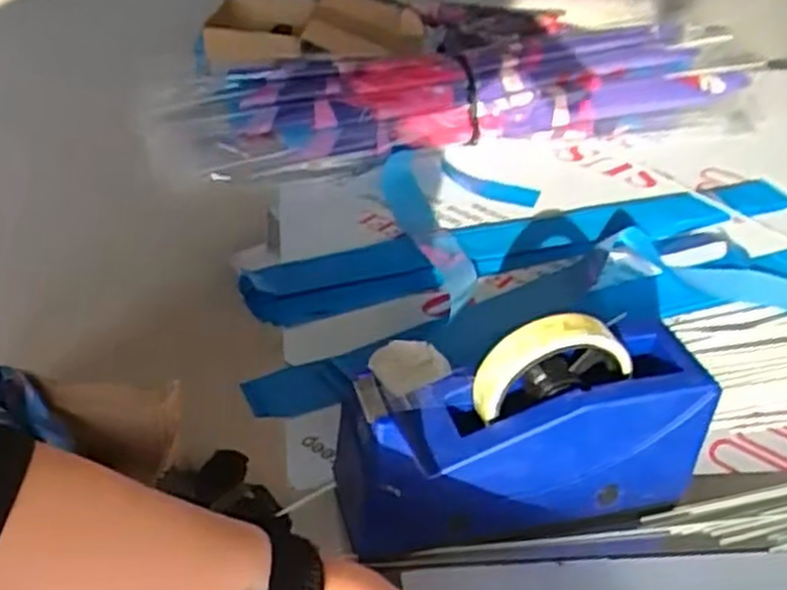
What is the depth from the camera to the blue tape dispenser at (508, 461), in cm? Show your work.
Opposite edges: (334, 478), (719, 399)
Real size across the view ~ 22.4 cm
Size in pixels = sqrt((719 - 334)**2 + (478 - 399)**2) = 393 px
Focal length ~ 810 px
Distance = focal length * real size / size in pixels = 810 * 22.4 / 393 = 46.2 cm
